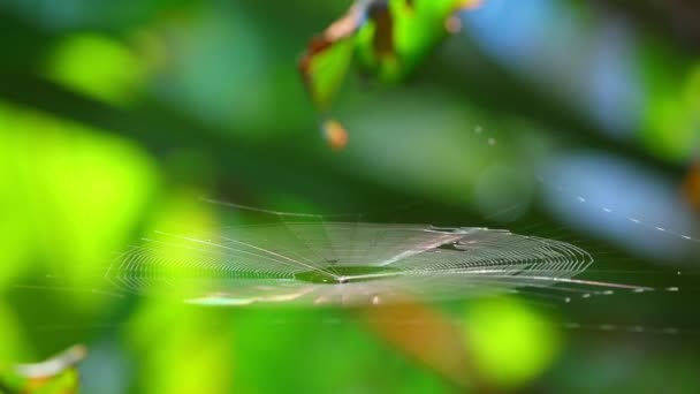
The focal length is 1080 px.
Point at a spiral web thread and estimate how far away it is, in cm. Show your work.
Pixel: (345, 262)
Endpoints: (111, 266), (636, 289)
Size in pixels = √((636 - 111)² + (289 - 266)²) = 526 px
True size ≈ 21.0 cm
Distance from the camera = focal length × true size / size in pixels = 1080 × 21.0 / 526 = 43.1 cm
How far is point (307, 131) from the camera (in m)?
0.424
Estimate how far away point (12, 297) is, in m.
0.433
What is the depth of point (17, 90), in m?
0.413
